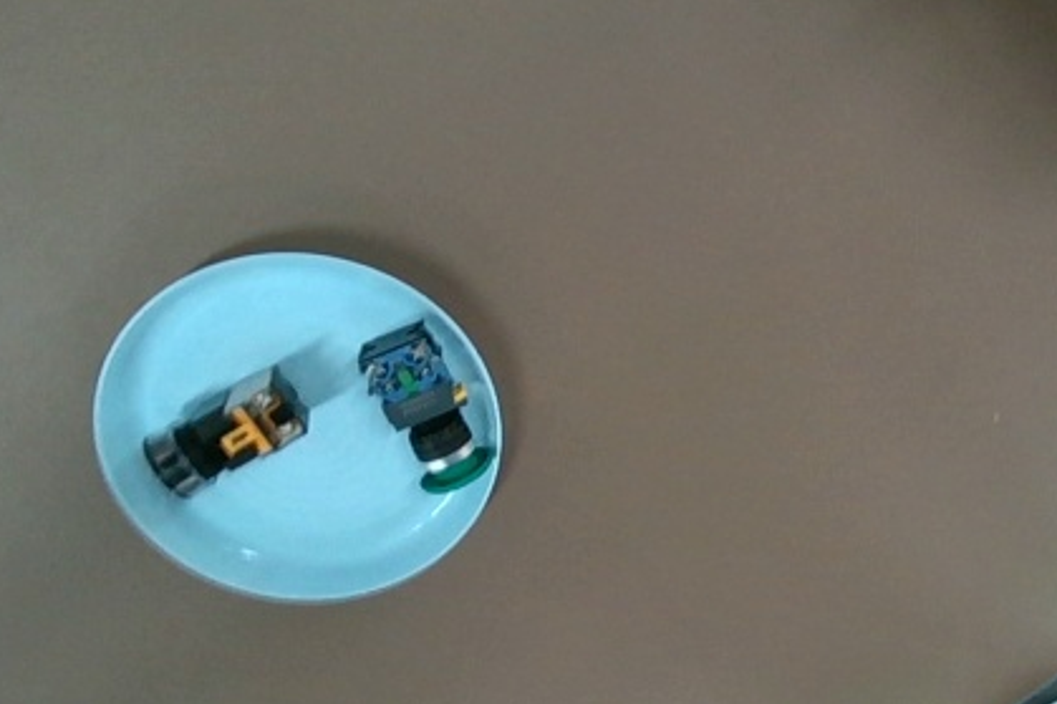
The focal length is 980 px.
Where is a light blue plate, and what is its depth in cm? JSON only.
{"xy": [329, 518], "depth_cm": 50.9}
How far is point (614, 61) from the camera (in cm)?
44.5
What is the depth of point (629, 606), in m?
0.573
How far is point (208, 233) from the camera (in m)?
0.440
